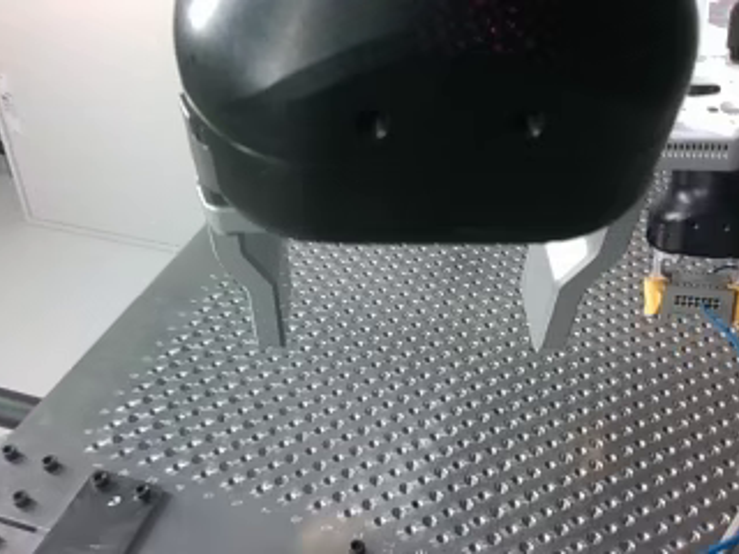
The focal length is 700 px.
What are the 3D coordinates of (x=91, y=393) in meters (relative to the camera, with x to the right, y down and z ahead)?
(-0.206, 0.087, 0.516)

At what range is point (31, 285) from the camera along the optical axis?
176.2cm

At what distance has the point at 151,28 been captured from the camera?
4.990ft

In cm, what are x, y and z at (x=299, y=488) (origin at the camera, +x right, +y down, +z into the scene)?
(-4.6, 13.9, 45.6)

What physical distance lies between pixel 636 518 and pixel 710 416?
0.405 feet

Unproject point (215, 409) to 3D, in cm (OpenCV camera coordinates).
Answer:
(-11.2, 9.7, 50.9)

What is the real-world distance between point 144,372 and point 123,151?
52.54 inches

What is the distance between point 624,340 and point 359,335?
0.734 ft

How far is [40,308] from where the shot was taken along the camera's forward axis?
5.550 feet

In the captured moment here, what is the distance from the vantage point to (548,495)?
0.461 meters

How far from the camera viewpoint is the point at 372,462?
0.476m

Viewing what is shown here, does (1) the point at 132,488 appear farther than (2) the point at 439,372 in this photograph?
No

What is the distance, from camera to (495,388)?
1.775 feet

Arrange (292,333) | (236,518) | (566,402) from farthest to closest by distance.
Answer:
1. (292,333)
2. (566,402)
3. (236,518)

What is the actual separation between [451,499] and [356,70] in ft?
1.366

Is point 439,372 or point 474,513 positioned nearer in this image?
point 474,513

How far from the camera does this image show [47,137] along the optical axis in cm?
178.1

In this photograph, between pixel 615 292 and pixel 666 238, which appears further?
pixel 615 292

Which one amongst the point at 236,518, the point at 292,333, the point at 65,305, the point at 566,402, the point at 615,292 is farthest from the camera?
the point at 65,305

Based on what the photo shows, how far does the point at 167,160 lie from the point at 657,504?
1.494m

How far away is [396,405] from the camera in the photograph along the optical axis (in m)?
0.521

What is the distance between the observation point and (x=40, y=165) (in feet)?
6.034

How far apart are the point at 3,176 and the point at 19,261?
0.508 m
